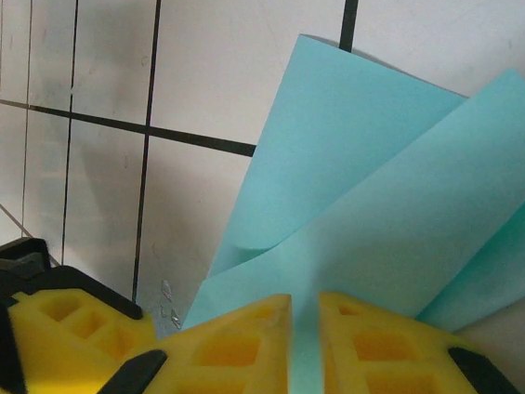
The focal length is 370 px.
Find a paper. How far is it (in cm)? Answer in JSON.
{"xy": [397, 237], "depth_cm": 8.4}
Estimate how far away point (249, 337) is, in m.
0.07
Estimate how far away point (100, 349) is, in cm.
11.1
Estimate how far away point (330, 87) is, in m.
0.10
